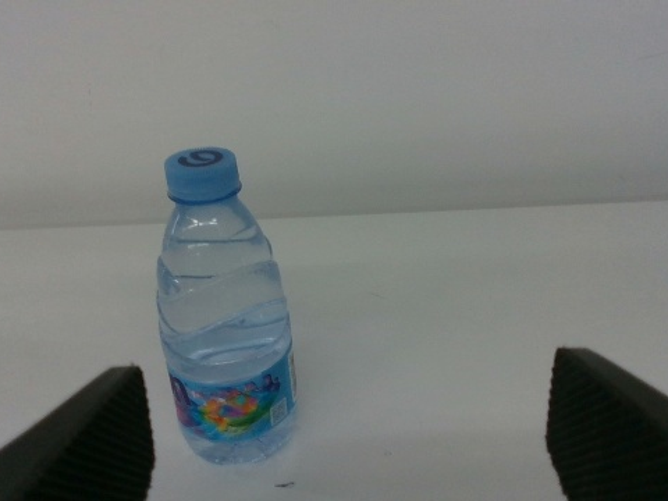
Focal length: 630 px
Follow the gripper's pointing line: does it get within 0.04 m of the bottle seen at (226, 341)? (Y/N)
N

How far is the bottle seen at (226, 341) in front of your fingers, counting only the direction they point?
15.9 cm

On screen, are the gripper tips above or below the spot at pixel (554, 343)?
below

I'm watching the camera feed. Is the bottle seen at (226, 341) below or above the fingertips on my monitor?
above

